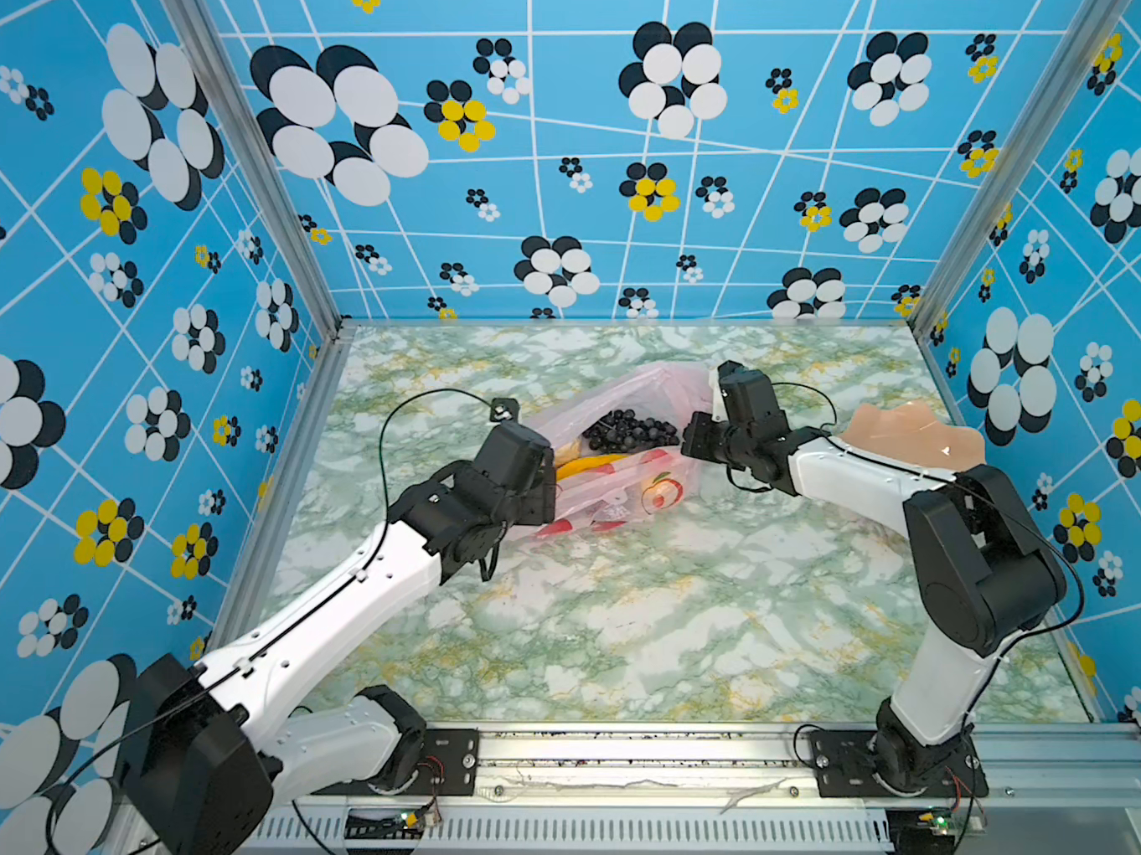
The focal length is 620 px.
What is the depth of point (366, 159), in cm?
99.6
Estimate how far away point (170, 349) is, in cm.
80.8
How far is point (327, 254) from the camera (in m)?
1.13
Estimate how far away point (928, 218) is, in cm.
107.6
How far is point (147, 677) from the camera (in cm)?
41.1
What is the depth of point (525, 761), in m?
0.77
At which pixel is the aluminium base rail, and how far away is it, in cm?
(758, 790), 73.5 cm
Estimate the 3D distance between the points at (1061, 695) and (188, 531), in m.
1.18
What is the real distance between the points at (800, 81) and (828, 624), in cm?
78.3
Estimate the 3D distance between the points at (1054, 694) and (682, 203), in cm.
88.5
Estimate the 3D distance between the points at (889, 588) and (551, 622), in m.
0.49
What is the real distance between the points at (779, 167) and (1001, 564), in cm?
72.0
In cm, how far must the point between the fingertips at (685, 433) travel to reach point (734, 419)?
19.2
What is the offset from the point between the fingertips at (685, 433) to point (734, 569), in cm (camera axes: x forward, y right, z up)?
-6.1, 6.2, -19.5
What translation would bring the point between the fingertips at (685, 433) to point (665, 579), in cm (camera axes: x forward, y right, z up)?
-7.6, -4.1, -20.7
